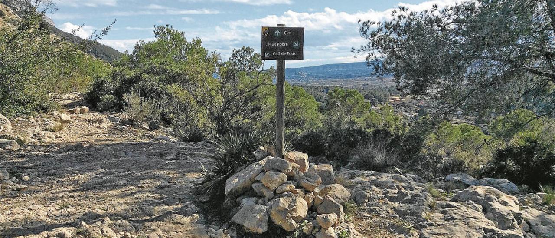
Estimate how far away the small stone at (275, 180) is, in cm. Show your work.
Opposite edges: (260, 180), (286, 180)
Real span ≈ 36.5 cm
Span in the image = 286 - 260 = 26 px
Focal length ≈ 370 px
Depth = focal length × real span / span in the image = 370 × 36.5 / 26 = 519.4 cm
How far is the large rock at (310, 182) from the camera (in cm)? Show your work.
Opposite edges: (300, 186), (317, 174)
Real span ≈ 30.4 cm
Span in the image = √((317 - 300)² + (186 - 174)²) = 21 px
Depth = focal length × real span / span in the image = 370 × 30.4 / 21 = 535.6 cm
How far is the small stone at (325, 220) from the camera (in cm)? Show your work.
Opposite edges: (315, 220), (338, 220)
Real span ≈ 28.7 cm
Span in the image = 338 - 315 = 23 px
Depth = focal length × real span / span in the image = 370 × 28.7 / 23 = 461.7 cm
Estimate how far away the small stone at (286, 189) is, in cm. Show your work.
Opposite edges: (275, 191), (295, 186)
Real span ≈ 27.8 cm
Span in the image = √((295 - 275)² + (191 - 186)²) = 21 px
Depth = focal length × real span / span in the image = 370 × 27.8 / 21 = 489.8 cm
